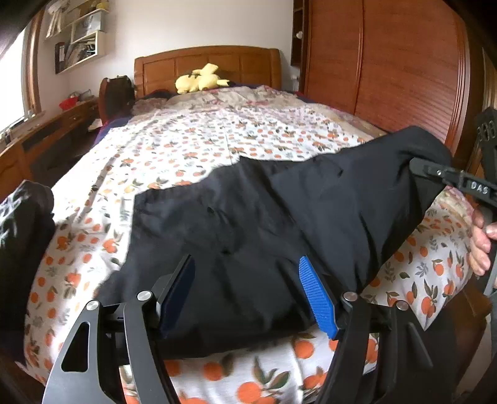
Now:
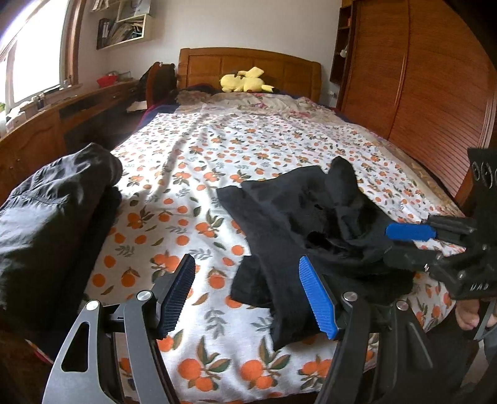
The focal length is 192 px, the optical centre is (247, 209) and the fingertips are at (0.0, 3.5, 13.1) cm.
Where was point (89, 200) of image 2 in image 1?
[22, 232]
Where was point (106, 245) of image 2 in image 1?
[40, 267]
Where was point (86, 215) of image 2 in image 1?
[20, 245]
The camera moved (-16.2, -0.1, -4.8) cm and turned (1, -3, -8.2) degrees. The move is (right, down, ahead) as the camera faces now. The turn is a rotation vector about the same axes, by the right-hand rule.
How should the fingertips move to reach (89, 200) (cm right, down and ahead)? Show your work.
Match in image 1: (22, 232)
Lens distortion: too large to triangulate
Estimated depth ≈ 22.3 cm
Right of the camera ≈ -24.6 cm
Down from the camera ≈ -1.3 cm
Offset = (right, down, depth) - fingertips = (-24.6, -1.3, 22.3) - (0.0, 3.5, 13.1) = (-24.6, -4.8, 9.2) cm
Between the fingers? no
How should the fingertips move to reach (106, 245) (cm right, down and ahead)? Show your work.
Match in image 1: (40, 267)
Lens distortion: too large to triangulate
Estimated depth ≈ 24.6 cm
Right of the camera ≈ -22.9 cm
Down from the camera ≈ 5.9 cm
Offset = (right, down, depth) - fingertips = (-22.9, 5.9, 24.6) - (0.0, 3.5, 13.1) = (-22.9, 2.4, 11.5) cm
Between the fingers? no
